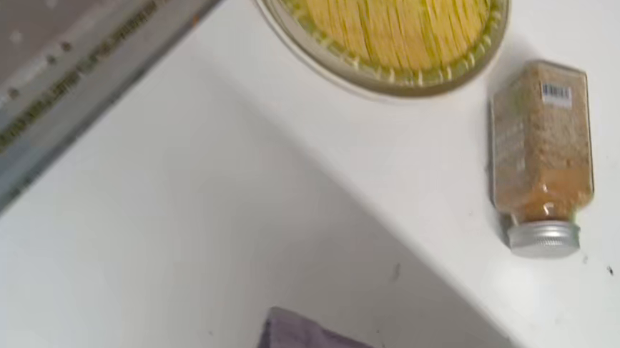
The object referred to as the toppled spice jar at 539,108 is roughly 11.8 cm long.
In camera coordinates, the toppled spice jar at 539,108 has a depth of 30.4 cm.
